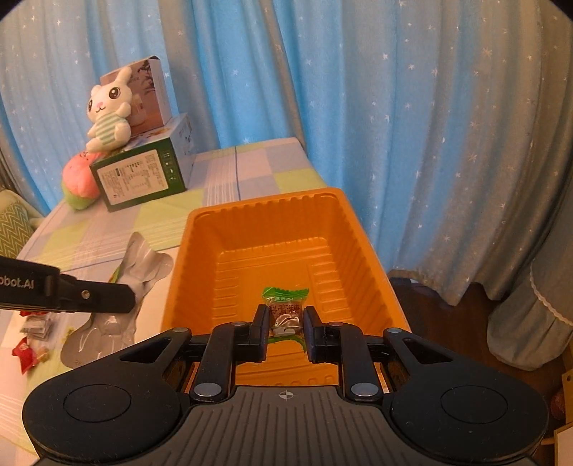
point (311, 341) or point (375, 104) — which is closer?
point (311, 341)

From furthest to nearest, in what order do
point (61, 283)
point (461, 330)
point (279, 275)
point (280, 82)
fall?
point (461, 330), point (280, 82), point (279, 275), point (61, 283)

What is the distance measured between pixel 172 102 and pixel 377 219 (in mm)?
786

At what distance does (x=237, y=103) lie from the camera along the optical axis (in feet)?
2.47

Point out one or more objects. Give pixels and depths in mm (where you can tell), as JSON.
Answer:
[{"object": "small green-wrapped candy", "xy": [285, 308], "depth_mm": 142}, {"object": "pink plush toy", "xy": [78, 179], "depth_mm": 509}, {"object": "white plush rabbit", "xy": [107, 111], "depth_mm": 429}, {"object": "green box", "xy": [139, 177], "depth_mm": 503}, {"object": "packet", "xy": [143, 261]}]

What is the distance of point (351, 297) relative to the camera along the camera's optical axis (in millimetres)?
297

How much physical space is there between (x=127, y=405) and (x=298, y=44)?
0.81 metres

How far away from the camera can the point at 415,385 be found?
55 millimetres

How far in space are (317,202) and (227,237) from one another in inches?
5.41

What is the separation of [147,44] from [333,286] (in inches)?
35.16

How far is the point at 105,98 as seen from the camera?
1.361ft

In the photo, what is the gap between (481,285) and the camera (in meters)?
1.16

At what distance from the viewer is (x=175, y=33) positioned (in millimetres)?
500

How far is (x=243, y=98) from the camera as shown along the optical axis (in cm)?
74.7

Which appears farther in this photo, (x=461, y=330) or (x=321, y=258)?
(x=461, y=330)

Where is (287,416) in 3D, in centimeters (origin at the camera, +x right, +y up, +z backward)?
(0.0, -3.5, -4.9)

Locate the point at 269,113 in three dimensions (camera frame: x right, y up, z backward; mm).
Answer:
(-50, 414, -752)

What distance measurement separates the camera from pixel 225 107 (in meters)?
0.74
